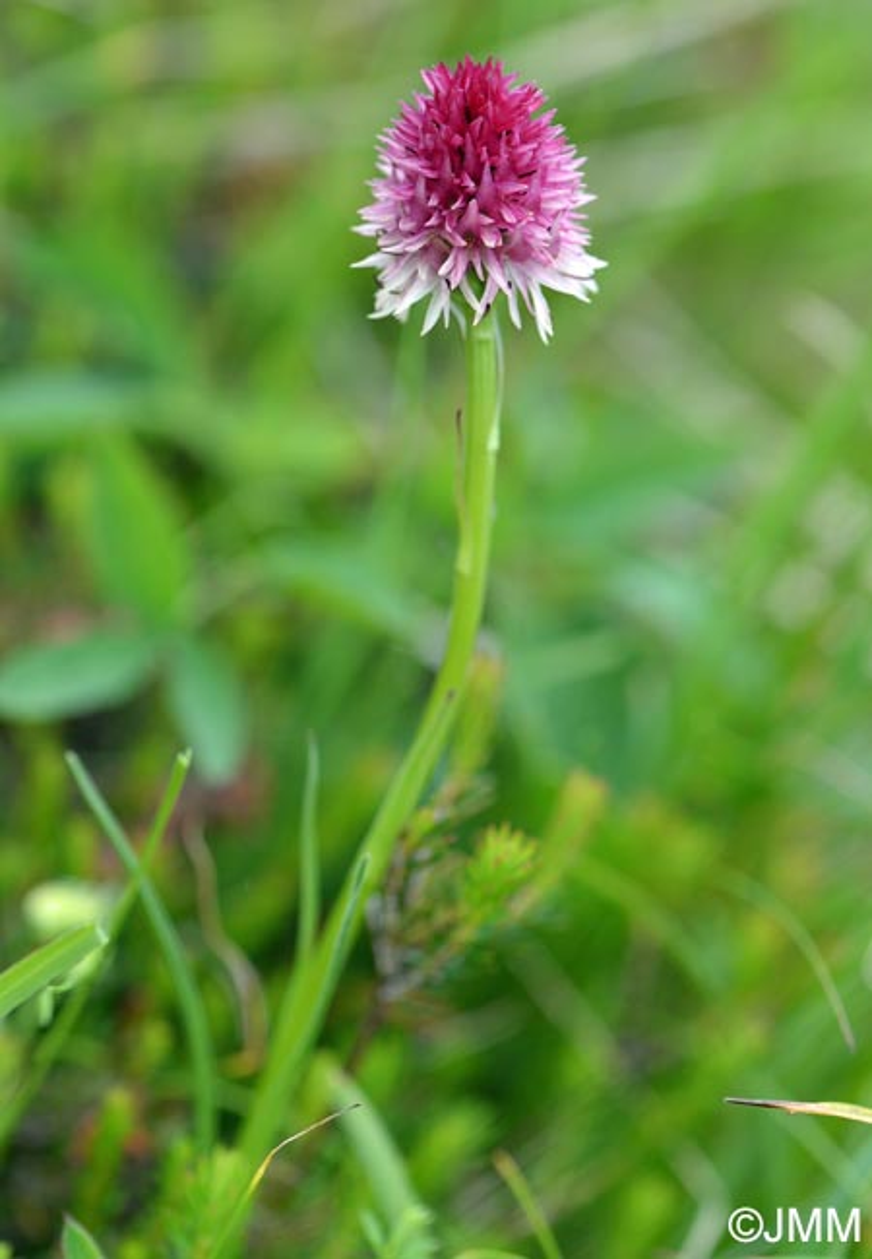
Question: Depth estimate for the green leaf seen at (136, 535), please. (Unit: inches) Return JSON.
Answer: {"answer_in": 10.7}

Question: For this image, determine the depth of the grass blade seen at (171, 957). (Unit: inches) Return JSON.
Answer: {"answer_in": 7.9}

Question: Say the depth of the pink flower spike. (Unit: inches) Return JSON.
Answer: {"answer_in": 6.8}

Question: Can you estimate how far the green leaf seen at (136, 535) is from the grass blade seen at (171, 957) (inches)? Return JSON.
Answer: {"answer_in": 3.3}

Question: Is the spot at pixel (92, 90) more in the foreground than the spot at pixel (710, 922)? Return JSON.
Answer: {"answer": false}

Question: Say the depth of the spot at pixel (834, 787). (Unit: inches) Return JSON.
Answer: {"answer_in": 11.3}

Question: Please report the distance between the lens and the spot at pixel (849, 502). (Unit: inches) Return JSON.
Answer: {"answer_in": 13.0}

